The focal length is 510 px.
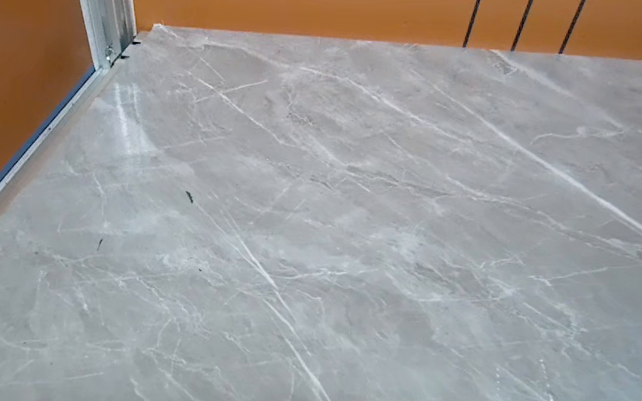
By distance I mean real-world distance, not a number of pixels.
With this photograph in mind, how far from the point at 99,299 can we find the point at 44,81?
0.871ft

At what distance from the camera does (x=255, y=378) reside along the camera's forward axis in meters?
0.236

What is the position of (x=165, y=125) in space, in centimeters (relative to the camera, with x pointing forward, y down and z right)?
(38.0, -5.4, -12.0)

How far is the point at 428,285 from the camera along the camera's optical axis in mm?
293

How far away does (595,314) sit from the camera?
0.958 ft

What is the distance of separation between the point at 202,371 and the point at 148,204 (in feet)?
0.407

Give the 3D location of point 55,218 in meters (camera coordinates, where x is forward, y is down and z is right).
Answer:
(0.296, 0.010, -0.170)

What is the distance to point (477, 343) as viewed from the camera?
0.883ft

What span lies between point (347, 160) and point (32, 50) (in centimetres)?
28.4

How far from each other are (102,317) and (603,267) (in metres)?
0.264

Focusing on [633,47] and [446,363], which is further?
[633,47]

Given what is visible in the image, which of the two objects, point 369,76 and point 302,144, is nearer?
point 302,144

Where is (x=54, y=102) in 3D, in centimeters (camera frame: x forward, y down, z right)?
(44.8, -9.0, -25.3)

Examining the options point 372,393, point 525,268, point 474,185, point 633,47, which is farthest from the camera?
point 633,47

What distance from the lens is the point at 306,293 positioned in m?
0.278

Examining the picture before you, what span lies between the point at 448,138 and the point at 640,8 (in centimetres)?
20.6

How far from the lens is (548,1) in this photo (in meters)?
0.497

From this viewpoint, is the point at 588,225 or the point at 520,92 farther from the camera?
the point at 520,92

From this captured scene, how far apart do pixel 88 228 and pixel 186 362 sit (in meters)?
0.114

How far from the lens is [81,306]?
25.1 cm

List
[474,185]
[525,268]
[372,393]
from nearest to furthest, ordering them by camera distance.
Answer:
[372,393], [525,268], [474,185]

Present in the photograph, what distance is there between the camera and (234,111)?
400 millimetres

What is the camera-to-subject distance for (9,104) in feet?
1.243
